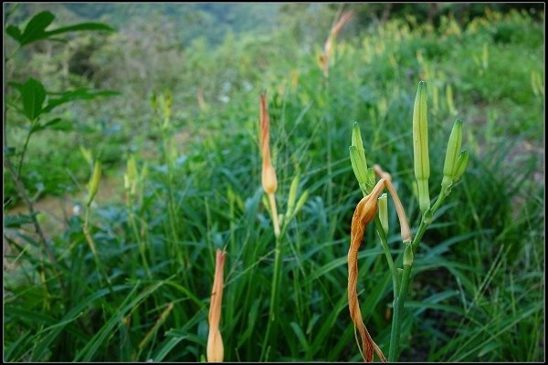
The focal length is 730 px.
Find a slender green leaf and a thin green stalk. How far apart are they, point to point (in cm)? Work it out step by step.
Slender green leaf: at (80, 28), depth ≈ 93.0 cm
Thin green stalk: at (406, 280), depth ≈ 47.0 cm
Difference across the image ≈ 42.2 cm
Depth difference = 93.0 - 47.0 = 46.0 cm
Total distance = √(difference across the image² + depth difference²) = √(42.2² + 46.0²) = 62.4 cm
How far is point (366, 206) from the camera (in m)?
0.470
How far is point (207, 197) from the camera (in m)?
1.216
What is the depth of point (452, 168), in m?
0.489
